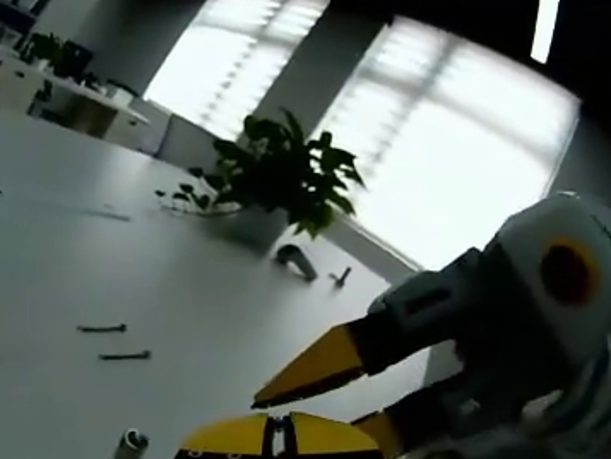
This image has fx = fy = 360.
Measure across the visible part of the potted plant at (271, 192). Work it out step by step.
Actual span ≈ 36.4 cm
Endpoints: (225, 140), (308, 234)
Apparent span = √((308 - 225)² + (234 - 140)²) = 125 px
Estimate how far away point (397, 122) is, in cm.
256.2
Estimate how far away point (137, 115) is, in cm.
313.4
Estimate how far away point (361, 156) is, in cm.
269.0
